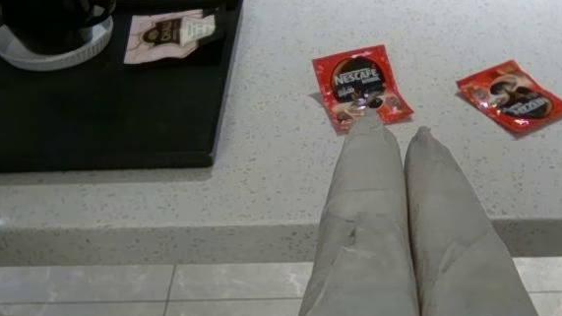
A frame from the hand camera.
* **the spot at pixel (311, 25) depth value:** 624 millimetres
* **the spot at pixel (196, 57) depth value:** 583 millimetres
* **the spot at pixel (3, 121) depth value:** 530 millimetres
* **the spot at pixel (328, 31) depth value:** 612 millimetres
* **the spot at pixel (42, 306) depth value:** 1463 millimetres
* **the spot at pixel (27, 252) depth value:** 452 millimetres
